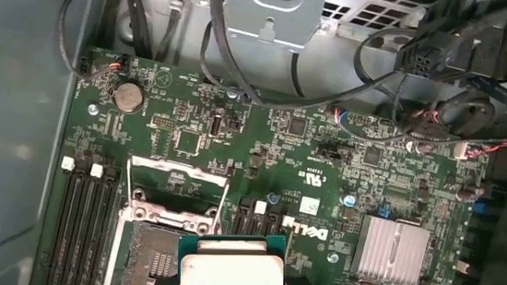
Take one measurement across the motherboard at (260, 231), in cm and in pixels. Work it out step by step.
Physical span ≈ 31.0 cm
Opposite edges: (52, 187), (462, 274)
Span in pixels = √((462 − 52)² + (274 − 187)²) = 419 px
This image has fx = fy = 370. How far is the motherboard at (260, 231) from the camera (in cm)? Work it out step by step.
Distance from the camera = focal length × physical span ÷ span in pixels = 370 × 31.0 ÷ 419 = 27.4 cm
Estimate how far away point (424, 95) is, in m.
0.275
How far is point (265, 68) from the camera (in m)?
0.277
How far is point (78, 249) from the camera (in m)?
0.265
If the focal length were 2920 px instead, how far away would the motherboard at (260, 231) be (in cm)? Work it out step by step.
Distance from the camera = focal length × physical span ÷ span in pixels = 2920 × 31.0 ÷ 419 = 216.0 cm
